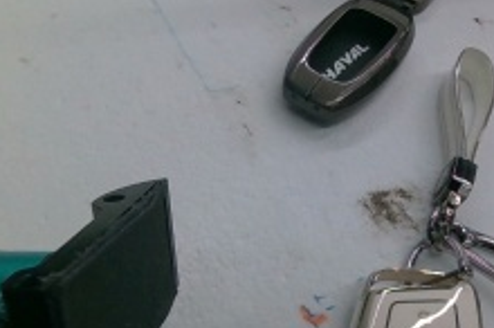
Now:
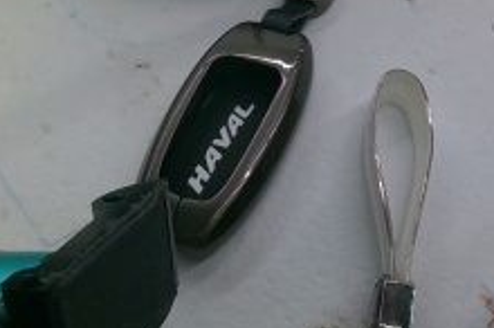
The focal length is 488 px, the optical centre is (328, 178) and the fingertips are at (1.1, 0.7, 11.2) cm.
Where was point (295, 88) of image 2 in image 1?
[400, 45]
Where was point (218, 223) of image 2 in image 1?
[341, 101]
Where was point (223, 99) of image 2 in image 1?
[348, 37]
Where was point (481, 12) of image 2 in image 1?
out of view
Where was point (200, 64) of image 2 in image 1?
[337, 11]
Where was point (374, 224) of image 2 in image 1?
[444, 141]
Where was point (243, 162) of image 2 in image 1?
[364, 71]
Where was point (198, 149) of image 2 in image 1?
[329, 59]
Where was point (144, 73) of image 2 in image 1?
[286, 12]
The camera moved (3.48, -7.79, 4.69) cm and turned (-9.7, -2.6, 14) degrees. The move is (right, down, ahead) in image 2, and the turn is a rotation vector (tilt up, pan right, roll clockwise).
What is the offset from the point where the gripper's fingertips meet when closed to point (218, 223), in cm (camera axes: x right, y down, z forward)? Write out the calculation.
In image 1: (341, 101)
Lens distortion: small
With the camera's turn undone = (341, 101) rotated by (9.7, 2.6, -14) degrees = (334, 10)
Shift in y = 10 - 223 = -213 px
Pixels from centre = 10 - 178 = -168 px
Depth = (focal length · move down - pixels from centre · move ahead) / shift = (488 · (-7.79) - (-168) · 4.69) / (-213) = (-3801.52 - (-787.92)) / (-213) = -3013.6 / (-213) = 14.1 cm
Right of the camera = (x - centre x) · depth / focal length = (218 - 328) · 14.1 / 488 = -3.2 cm
Down from the camera = (y - centre y) · depth / focal length = (223 - 178) · 14.1 / 488 = 1.3 cm
Offset = (right, down, depth) - fingertips = (-3.2, 1.3, 14.1) - (1.1, 0.7, 11.2) = (-4.3, 0.6, 2.9) cm
Between the fingers? no
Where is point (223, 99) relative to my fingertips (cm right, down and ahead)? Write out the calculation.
In image 1: (348, 37)
Lens distortion: small
With the camera's turn undone = (348, 37) rotated by (9.7, 2.6, -14) degrees = (324, -61)
Shift in y = -61 - 99 = -160 px
Pixels from centre = -61 - 178 = -239 px
Depth = (focal length · move down - pixels from centre · move ahead) / shift = (488 · (-7.79) - (-239) · 4.69) / (-160) = (-3801.52 - (-1120.91)) / (-160) = -2680.61 / (-160) = 16.8 cm
Right of the camera = (x - centre x) · depth / focal length = (223 - 328) · 16.8 / 488 = -3.6 cm
Down from the camera = (y - centre y) · depth / focal length = (99 - 178) · 16.8 / 488 = -2.7 cm
Offset = (right, down, depth) - fingertips = (-3.6, -2.7, 16.8) - (1.1, 0.7, 11.2) = (-4.7, -3.4, 5.6) cm
Between the fingers? no
